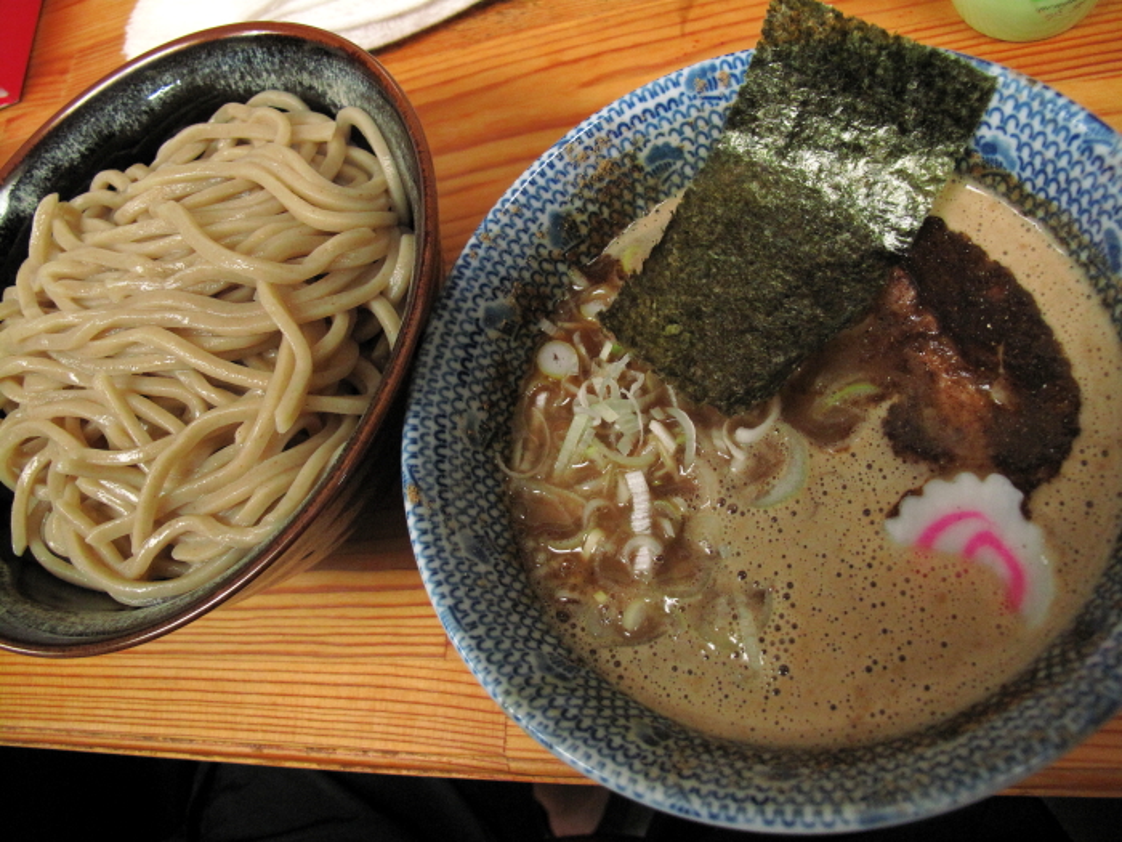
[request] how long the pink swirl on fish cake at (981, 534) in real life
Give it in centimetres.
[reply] 3.8 cm.
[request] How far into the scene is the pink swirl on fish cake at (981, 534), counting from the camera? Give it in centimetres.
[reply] 21.9 cm.
